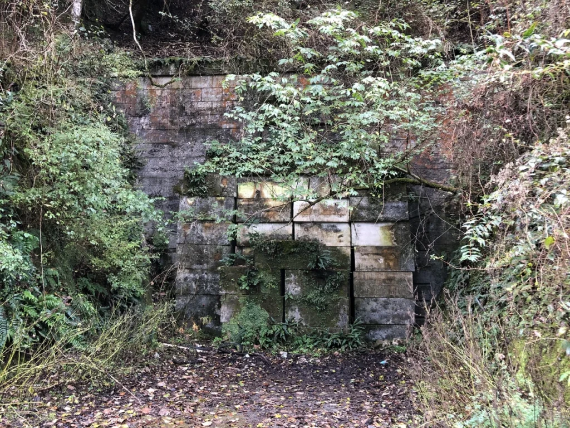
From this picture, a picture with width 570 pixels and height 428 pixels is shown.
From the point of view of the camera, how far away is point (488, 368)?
2930mm

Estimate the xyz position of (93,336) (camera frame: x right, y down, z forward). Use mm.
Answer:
(-2203, 1414, 4352)

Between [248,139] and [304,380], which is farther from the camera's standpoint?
[248,139]

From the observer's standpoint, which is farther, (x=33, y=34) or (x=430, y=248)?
(x=430, y=248)

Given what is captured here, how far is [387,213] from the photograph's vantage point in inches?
230

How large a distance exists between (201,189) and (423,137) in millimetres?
3523

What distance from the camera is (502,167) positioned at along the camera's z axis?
4246 millimetres

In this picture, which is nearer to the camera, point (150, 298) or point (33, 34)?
point (33, 34)

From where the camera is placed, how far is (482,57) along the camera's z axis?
386cm

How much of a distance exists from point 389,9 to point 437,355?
582 centimetres

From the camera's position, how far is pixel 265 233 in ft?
19.9

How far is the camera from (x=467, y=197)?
486 cm

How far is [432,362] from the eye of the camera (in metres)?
3.51

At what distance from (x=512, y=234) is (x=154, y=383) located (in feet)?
13.2

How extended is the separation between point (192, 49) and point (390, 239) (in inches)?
209

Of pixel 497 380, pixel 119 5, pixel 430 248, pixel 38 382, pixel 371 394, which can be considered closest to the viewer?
pixel 497 380

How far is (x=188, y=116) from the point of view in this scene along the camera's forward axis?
23.0 feet

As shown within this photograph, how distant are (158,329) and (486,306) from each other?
4.11 m

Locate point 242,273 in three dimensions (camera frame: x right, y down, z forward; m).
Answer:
(-0.66, 0.92, 5.84)

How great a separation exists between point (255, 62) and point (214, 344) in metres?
4.93

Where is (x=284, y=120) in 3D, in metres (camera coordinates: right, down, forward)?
(-0.01, -1.45, 5.83)

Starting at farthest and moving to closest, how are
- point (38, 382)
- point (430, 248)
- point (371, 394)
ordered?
point (430, 248), point (371, 394), point (38, 382)

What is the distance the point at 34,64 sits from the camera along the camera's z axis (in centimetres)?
439
